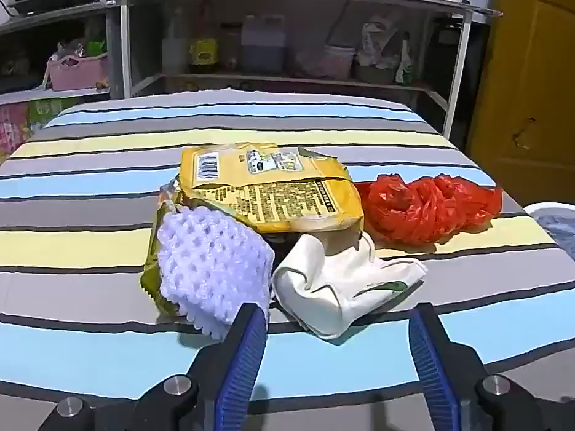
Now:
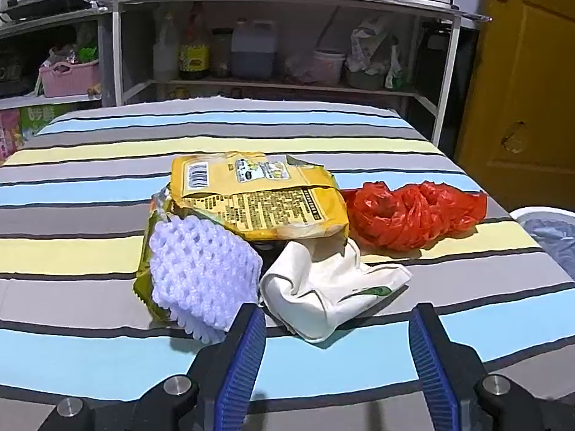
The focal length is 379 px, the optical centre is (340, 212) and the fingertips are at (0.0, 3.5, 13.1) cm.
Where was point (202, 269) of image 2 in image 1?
[213, 262]
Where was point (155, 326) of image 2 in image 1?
[163, 321]
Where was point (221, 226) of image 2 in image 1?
[232, 218]
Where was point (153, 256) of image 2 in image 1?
[161, 249]
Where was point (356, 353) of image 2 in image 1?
[369, 350]
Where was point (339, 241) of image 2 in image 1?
[353, 234]
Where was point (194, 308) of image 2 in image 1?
[204, 303]
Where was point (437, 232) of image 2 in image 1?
[453, 226]
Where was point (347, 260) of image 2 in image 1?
[361, 254]
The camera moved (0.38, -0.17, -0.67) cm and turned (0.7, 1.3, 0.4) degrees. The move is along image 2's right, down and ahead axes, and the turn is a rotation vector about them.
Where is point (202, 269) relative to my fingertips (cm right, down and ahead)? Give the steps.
Match in image 1: (213, 262)
Lens distortion: small
Corrected for the turn = (213, 262) rotated by (-0.7, -1.3, -0.4) degrees = (204, 268)
Shift in x = 204 − 202 = 2 px, too small to triangulate
Depth ≈ 17.3 cm
Right of the camera ≈ -6.7 cm
Down from the camera ≈ 2.8 cm
Offset = (right, down, depth) − fingertips = (-6.7, 2.8, 17.3) − (0.0, 3.5, 13.1) = (-6.7, -0.7, 4.2) cm
Would the fingertips close on that exact spot? no
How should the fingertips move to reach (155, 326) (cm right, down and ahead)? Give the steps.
Match in image 1: (163, 321)
Lens distortion: too large to triangulate
Depth ≈ 19.9 cm
Right of the camera ≈ -11.0 cm
Down from the camera ≈ 6.8 cm
Offset = (right, down, depth) − fingertips = (-11.0, 6.8, 19.9) − (0.0, 3.5, 13.1) = (-11.0, 3.3, 6.8) cm
Would the fingertips close on that exact spot? no
